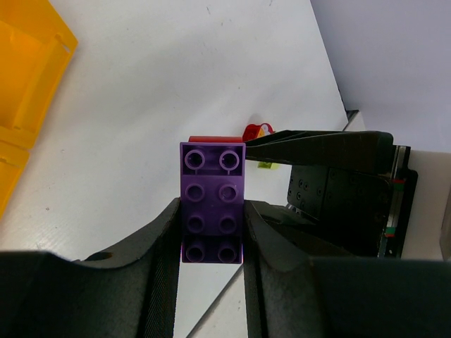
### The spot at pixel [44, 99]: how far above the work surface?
It's 0.036 meters up.

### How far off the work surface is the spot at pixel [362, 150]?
It's 0.281 meters up.

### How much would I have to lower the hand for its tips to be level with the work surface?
I'd estimate 0.225 meters.

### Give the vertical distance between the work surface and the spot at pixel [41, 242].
Its height is 0.000 meters.

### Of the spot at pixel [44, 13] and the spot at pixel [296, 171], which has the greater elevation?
The spot at pixel [296, 171] is higher.

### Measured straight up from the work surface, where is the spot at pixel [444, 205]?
Its height is 0.310 meters.

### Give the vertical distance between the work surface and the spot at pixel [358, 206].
Its height is 0.273 meters.

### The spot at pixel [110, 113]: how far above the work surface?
It's 0.000 meters up.

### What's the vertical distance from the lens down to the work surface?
The camera is at 0.343 meters.

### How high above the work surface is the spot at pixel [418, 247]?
Its height is 0.302 meters.

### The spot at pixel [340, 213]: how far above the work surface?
Its height is 0.261 meters.

